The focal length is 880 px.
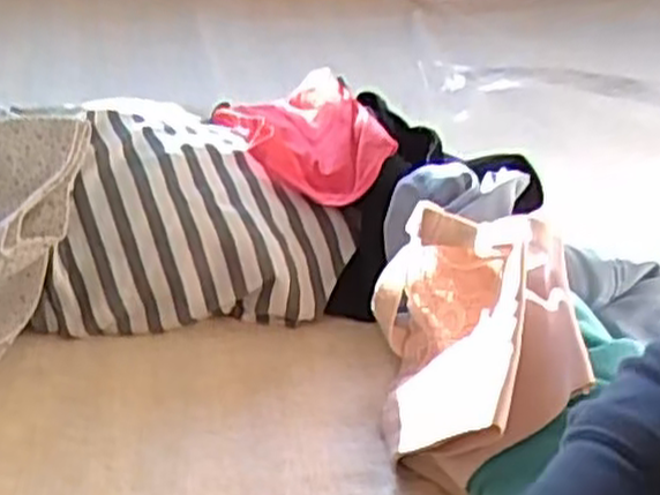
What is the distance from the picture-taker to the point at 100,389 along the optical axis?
2.314 ft

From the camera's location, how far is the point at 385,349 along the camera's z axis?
0.768 m

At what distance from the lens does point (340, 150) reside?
0.803 m

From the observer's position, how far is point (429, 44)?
1.287 meters

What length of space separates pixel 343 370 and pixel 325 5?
2.380 feet

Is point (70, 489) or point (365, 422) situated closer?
point (70, 489)

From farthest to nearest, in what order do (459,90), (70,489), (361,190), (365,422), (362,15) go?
(362,15)
(459,90)
(361,190)
(365,422)
(70,489)

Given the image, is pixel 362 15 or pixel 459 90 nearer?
pixel 459 90

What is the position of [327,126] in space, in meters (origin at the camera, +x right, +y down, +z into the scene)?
(-0.003, -0.113, 0.825)

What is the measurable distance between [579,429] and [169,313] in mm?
453

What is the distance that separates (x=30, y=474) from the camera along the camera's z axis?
0.624 meters

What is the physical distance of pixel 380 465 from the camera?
2.225 feet

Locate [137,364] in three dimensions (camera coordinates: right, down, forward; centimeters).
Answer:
(-16.3, 9.9, 73.8)

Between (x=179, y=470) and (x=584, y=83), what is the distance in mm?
584

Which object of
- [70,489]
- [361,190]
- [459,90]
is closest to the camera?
[70,489]

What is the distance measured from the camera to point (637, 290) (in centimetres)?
72.7

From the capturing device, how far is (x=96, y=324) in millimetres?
753

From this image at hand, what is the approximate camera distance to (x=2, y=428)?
652 mm

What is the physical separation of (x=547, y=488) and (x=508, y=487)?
0.256m

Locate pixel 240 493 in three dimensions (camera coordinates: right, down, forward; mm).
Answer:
(-66, 181, 641)

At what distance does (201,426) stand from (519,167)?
35.6cm

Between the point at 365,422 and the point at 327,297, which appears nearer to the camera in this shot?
the point at 365,422

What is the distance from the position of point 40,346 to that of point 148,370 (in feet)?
0.307
